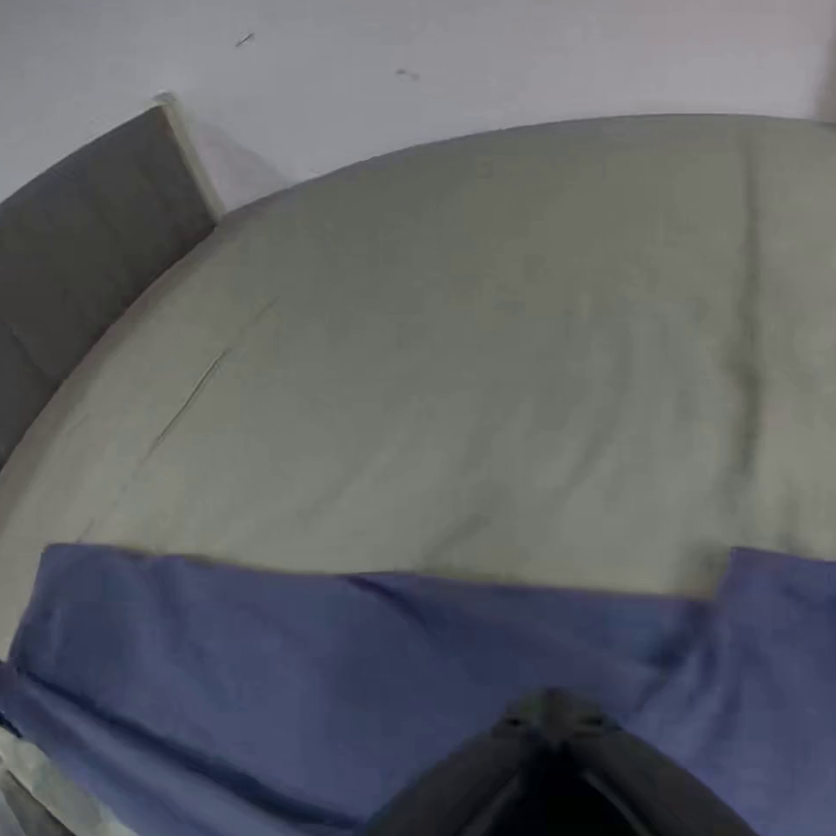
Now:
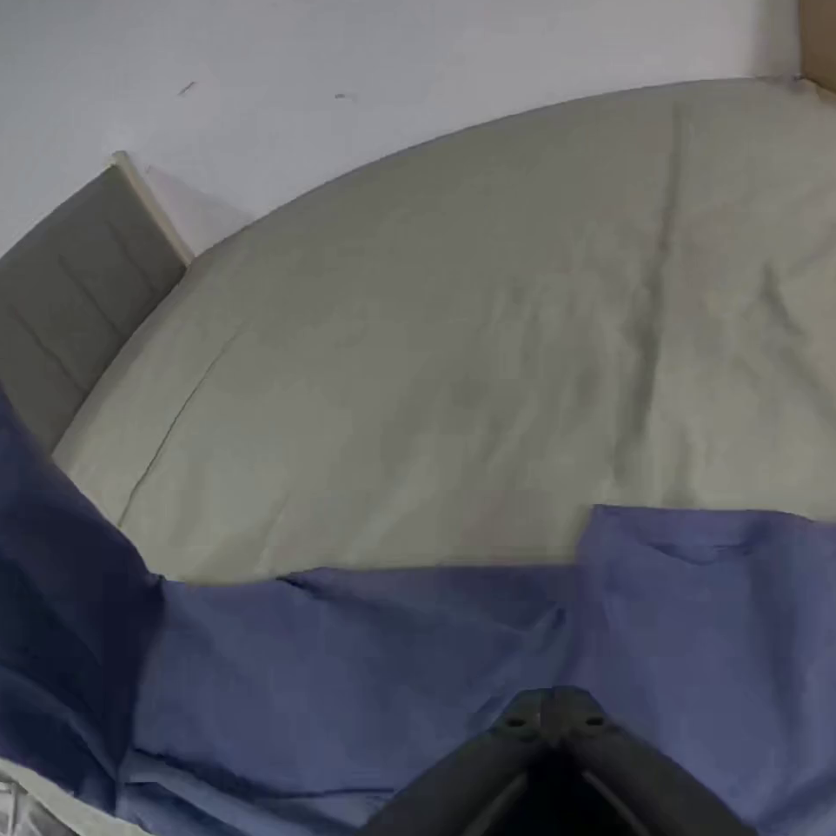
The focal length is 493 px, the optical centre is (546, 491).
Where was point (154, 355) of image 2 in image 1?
[176, 309]
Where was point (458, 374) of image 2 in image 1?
[544, 380]
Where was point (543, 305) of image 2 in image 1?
[632, 322]
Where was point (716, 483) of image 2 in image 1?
[821, 532]
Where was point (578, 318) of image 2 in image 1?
[671, 342]
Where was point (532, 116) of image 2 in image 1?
[595, 124]
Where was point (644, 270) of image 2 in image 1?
[734, 304]
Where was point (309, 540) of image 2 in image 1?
[371, 538]
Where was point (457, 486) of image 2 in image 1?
[550, 501]
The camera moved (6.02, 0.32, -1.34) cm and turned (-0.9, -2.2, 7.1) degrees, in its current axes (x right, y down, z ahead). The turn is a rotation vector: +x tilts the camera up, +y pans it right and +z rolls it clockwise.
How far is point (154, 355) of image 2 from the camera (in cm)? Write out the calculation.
Match in image 1: (176, 309)
Lens distortion: too large to triangulate
Estimated depth ≈ 60.0 cm
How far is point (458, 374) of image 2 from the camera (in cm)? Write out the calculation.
Match in image 1: (544, 380)
Lens distortion: small
With the camera's turn undone = (544, 380) rotated by (0.9, 2.2, -7.1) degrees = (549, 372)
Disparity in x = 549 − 458 = 91 px
Pixels from centre = 549 − 546 = 3 px
Depth = (focal length × move right − pixels from centre × move ahead) ÷ disparity = (493 × 6.02 − 3 × (-1.34)) ÷ 91 = (2967.86 − (-4.02)) ÷ 91 = 2971.88 ÷ 91 = 32.7 cm
